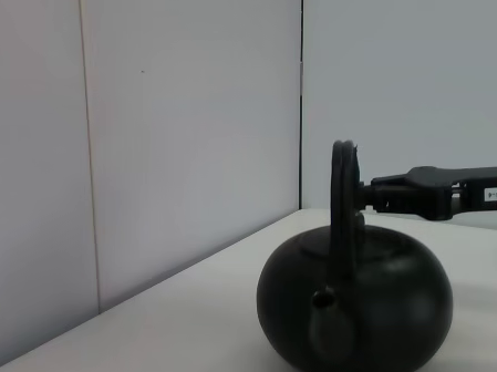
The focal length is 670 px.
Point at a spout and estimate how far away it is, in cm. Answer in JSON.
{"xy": [331, 329], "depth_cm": 42.6}
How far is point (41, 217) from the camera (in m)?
0.55
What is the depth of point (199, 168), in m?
0.74
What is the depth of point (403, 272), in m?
0.43
